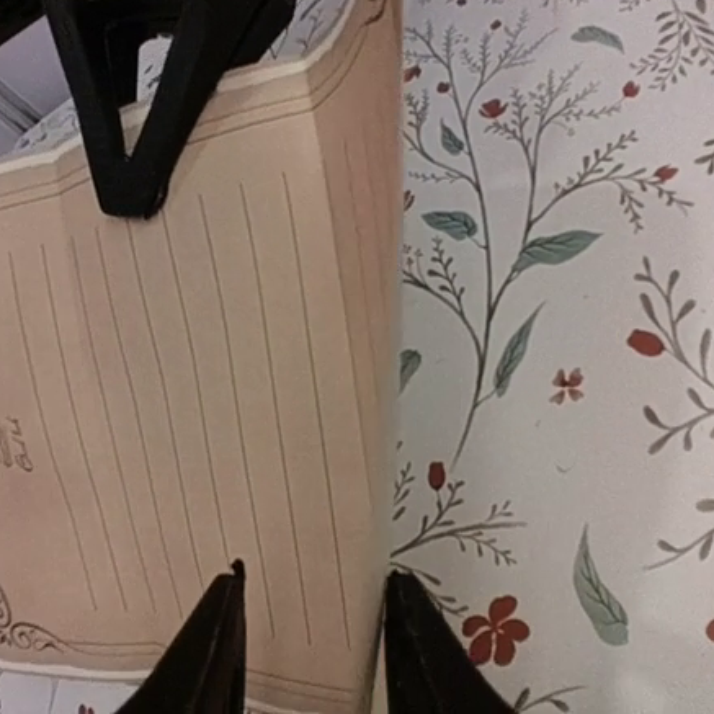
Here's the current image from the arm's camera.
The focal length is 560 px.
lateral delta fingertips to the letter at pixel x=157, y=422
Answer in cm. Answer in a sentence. I need to move sideways to line up with the letter at pixel x=157, y=422, and the move is 4.5 cm left.
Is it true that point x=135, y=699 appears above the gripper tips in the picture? No.
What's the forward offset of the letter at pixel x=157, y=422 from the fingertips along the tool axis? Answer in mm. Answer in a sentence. For the fingertips to be even with the letter at pixel x=157, y=422, the arm must advance 63 mm.
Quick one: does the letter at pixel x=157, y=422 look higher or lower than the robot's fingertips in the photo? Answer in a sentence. The letter at pixel x=157, y=422 is higher in the photo.
